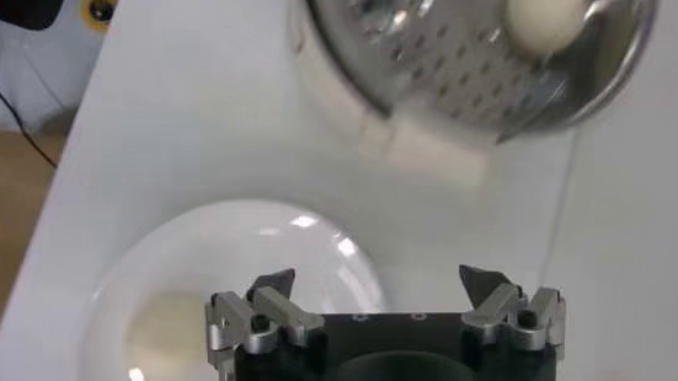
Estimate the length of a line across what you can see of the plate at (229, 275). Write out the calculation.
Actual size ≈ 27.8 cm
Edges: (86, 376), (334, 231)
Size in pixels = sqrt((334 - 86)^2 + (376 - 231)^2) = 287 px
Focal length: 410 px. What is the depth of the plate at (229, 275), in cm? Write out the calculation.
Distance = focal length * actual size / size in pixels = 410 * 27.8 / 287 = 39.7 cm
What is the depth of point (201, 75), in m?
0.431
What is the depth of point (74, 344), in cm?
39.4
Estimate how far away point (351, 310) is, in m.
0.463
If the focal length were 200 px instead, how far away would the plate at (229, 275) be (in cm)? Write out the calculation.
Distance = focal length * actual size / size in pixels = 200 * 27.8 / 287 = 19.4 cm
